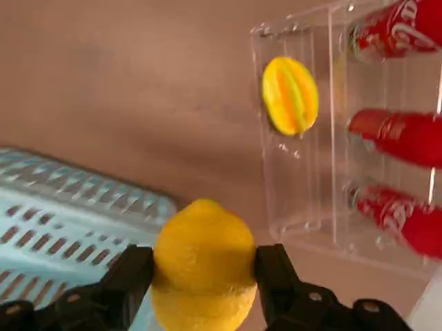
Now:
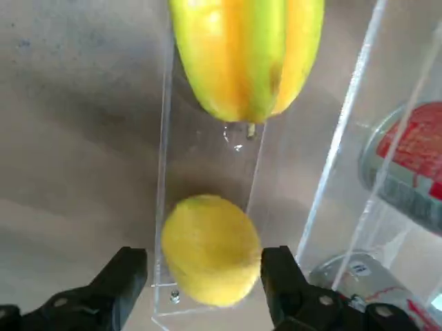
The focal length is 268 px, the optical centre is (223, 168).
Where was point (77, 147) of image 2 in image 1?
[231, 160]
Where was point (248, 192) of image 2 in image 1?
[307, 167]
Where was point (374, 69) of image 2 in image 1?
[353, 94]
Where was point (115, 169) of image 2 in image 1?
[247, 167]
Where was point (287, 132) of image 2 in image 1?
[319, 134]
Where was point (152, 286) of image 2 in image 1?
[270, 227]
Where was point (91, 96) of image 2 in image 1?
[235, 139]
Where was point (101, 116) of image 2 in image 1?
[239, 146]
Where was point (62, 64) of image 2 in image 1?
[224, 129]
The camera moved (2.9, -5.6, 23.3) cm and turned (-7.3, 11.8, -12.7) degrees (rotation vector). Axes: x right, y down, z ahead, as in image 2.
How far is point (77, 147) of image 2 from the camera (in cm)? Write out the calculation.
Match in image 1: (231, 160)
Lens distortion: small
Corrected for the turn = (231, 160) rotated by (7.3, -11.8, 12.7) degrees = (181, 121)
Shift in x = 181 - 77 = 104 px
Pixels from centre = 181 - 223 = -42 px
Depth = (focal length · move right - pixels from centre · move ahead) / shift = (268 · 2.9 - (-42) · 23.3) / 104 = (777.2 - (-978.6)) / 104 = 1755.8 / 104 = 16.9 cm
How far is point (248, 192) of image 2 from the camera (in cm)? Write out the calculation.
Match in image 1: (307, 167)
Lens distortion: small
Corrected for the turn = (307, 167) rotated by (7.3, -11.8, 12.7) degrees = (252, 145)
Shift in y = 145 - 192 = -47 px
Pixels from centre = 145 - 168 = -23 px
Depth = (focal length · move down - pixels from centre · move ahead) / shift = (268 · (-5.6) - (-23) · 23.3) / (-47) = (-1500.8 - (-535.9)) / (-47) = -964.9 / (-47) = 20.5 cm
